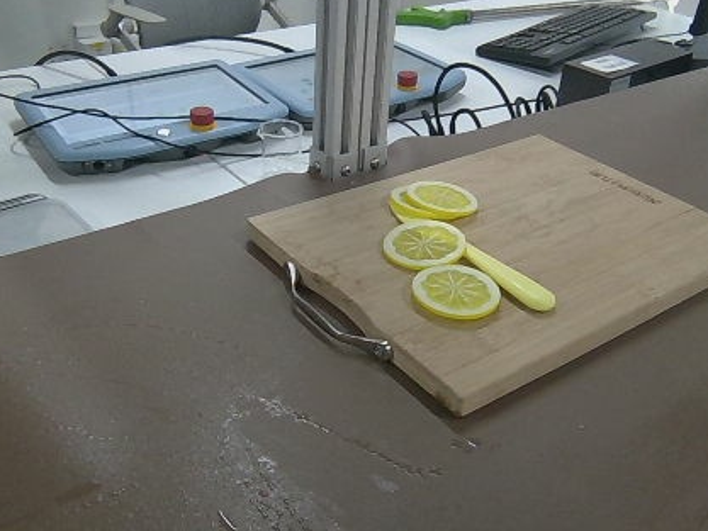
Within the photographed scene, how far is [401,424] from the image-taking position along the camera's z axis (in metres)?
0.445

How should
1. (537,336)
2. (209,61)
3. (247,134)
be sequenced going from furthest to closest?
(209,61)
(247,134)
(537,336)

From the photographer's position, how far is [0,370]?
465mm

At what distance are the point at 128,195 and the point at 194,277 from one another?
346mm

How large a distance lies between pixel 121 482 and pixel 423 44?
1.138 m

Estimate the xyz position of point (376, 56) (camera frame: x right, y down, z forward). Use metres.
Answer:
(0.018, -0.171, 0.648)

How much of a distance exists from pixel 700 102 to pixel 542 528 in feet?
2.278

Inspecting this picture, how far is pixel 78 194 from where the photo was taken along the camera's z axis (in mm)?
860

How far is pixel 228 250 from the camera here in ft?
1.937

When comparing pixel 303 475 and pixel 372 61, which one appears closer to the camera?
pixel 303 475

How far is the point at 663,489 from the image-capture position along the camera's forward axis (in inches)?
16.37

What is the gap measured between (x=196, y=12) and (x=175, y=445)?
6.298ft

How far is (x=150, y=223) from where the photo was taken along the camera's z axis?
0.617m

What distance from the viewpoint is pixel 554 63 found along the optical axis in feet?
4.217

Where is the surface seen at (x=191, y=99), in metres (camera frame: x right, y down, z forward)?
(-0.213, -0.217, 1.030)

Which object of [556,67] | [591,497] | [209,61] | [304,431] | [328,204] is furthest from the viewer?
[556,67]

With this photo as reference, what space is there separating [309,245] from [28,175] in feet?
1.567

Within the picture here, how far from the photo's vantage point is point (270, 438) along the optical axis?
1.415ft

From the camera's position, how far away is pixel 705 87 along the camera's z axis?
0.964m

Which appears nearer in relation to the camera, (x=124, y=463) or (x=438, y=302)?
(x=124, y=463)

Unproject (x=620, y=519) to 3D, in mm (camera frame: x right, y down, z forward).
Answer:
(134, 128, 397)

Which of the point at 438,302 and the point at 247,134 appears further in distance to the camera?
the point at 247,134

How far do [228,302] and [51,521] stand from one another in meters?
0.194
